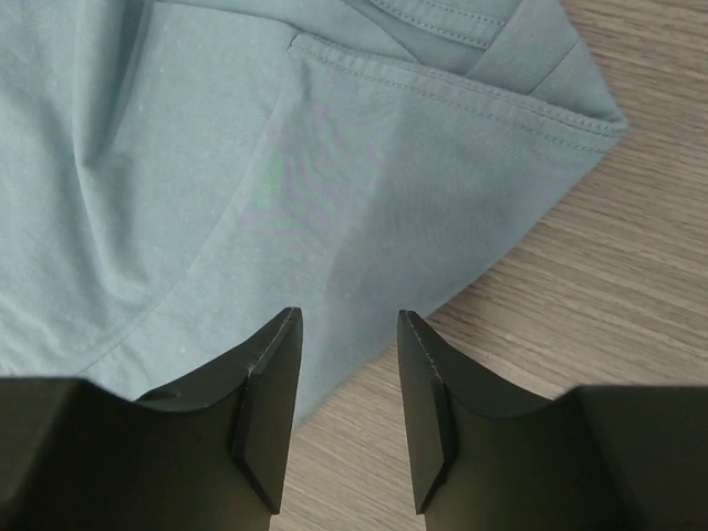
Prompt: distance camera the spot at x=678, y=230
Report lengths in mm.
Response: 149 millimetres

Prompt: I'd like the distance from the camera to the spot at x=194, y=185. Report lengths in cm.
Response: 19.9 centimetres

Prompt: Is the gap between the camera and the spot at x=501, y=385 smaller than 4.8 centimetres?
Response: no

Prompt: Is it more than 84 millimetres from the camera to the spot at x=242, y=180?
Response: yes

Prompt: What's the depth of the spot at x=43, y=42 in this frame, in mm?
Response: 204 millimetres

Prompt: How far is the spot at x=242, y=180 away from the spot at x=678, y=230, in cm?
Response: 16.9 centimetres

